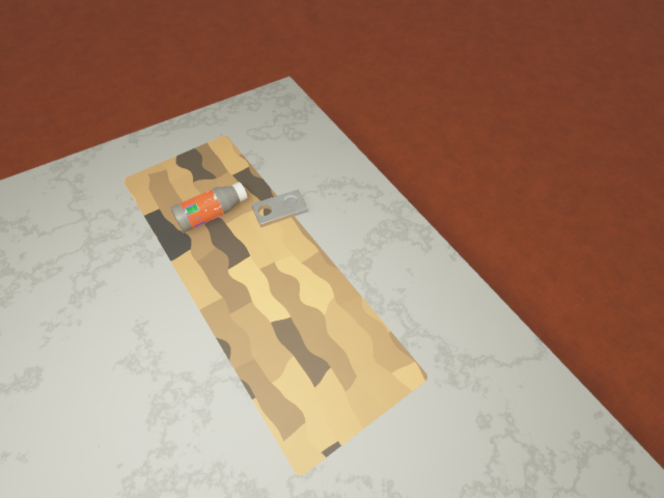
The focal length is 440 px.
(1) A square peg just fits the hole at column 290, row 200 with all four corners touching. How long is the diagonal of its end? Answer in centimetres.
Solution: 2.3
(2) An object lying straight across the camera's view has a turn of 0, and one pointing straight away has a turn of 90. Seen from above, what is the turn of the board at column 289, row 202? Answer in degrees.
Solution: 24
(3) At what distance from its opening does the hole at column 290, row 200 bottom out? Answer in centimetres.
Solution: 0.5
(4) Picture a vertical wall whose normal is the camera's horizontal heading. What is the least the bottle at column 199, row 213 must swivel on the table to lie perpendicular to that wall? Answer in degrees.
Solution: 57
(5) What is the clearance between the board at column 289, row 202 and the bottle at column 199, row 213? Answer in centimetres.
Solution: 1.1
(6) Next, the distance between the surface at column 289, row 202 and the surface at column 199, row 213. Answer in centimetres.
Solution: 14.5
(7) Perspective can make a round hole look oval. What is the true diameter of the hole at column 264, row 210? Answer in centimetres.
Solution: 2.3
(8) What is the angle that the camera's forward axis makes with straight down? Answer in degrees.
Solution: 35
